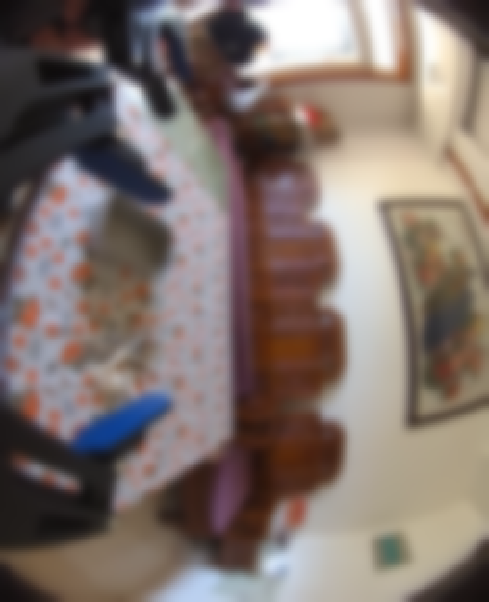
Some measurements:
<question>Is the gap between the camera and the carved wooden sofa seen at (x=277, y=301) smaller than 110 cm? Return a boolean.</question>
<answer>False</answer>
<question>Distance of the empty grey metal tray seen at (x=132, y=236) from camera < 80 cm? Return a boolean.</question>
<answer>True</answer>
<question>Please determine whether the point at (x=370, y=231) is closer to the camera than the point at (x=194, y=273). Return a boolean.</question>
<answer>False</answer>
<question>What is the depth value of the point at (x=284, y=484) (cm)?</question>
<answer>123.5</answer>
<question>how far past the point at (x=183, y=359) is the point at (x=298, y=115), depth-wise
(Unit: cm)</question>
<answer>97.1</answer>
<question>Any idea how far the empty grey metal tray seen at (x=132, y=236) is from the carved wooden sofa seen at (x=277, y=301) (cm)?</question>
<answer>125.9</answer>
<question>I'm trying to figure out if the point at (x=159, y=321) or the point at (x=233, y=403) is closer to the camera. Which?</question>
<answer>point at (x=159, y=321)</answer>
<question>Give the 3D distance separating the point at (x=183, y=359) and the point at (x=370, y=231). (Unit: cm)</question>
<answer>171.4</answer>
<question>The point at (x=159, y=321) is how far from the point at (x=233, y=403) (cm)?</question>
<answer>85.6</answer>
